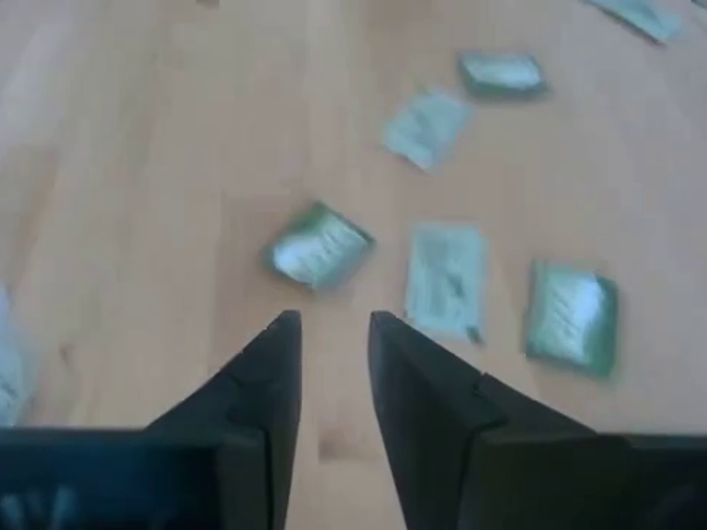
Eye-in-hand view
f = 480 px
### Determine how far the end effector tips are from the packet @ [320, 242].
approx. 13.1 cm

